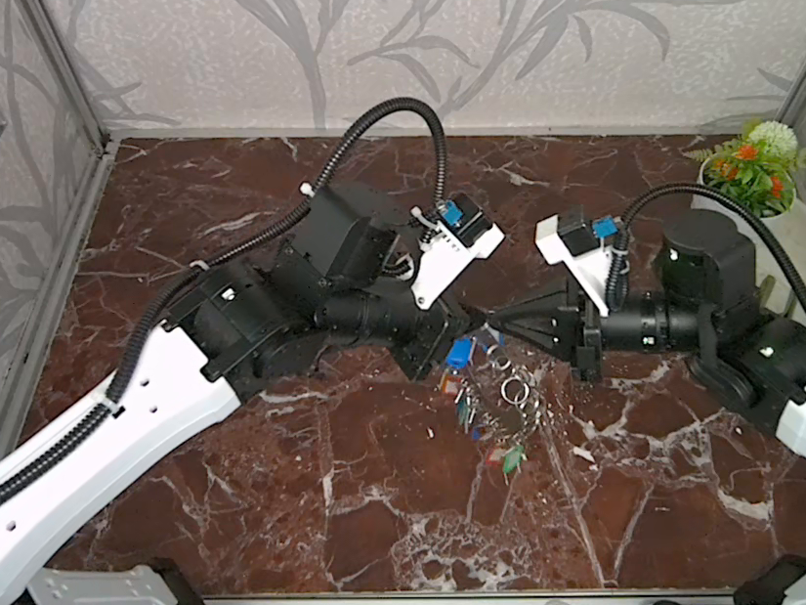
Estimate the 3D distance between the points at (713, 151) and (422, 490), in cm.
62.2
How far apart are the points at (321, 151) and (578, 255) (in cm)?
69.8
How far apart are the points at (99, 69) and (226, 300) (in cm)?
84.3
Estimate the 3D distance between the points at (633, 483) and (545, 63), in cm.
65.3
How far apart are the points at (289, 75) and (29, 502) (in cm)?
87.3
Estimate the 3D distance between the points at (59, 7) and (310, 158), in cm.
44.3
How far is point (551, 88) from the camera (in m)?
1.229
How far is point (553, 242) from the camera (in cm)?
60.2
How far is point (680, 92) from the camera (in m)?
1.233
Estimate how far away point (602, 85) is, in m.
1.227
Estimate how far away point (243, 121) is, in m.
1.269
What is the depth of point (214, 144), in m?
1.268
